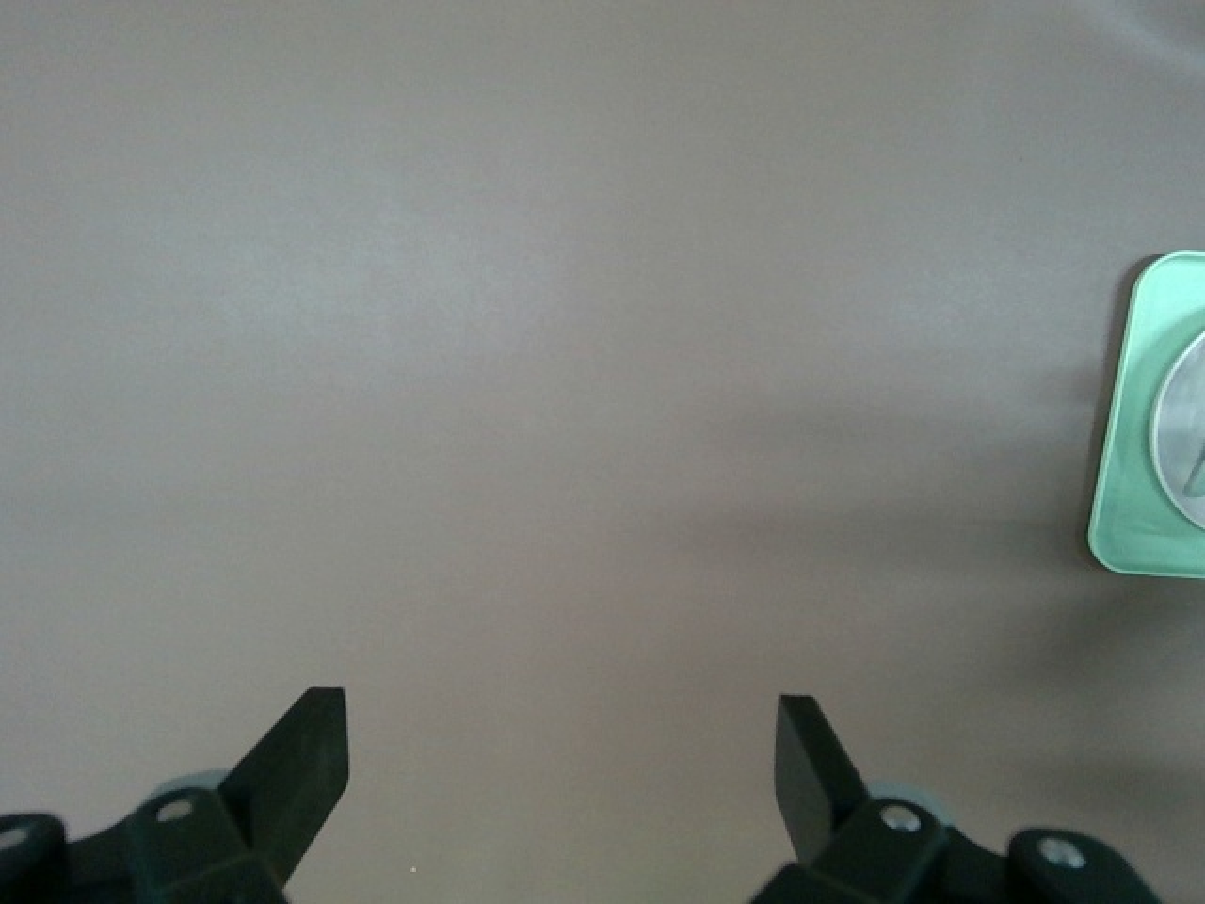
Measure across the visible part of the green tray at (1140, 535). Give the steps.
Physical size ≈ 25.3 cm
Edge pixels: (1146, 270), (1146, 573)
Apparent size = 573 − 270 = 303 px
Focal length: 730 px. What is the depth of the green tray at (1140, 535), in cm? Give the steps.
Distance from the camera = focal length × physical size / apparent size = 730 × 25.3 / 303 = 61.0 cm
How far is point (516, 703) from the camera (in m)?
0.65
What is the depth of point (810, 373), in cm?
60.0
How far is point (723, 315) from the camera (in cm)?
59.3
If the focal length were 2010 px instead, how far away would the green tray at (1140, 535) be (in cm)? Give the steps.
Distance from the camera = focal length × physical size / apparent size = 2010 × 25.3 / 303 = 167.8 cm
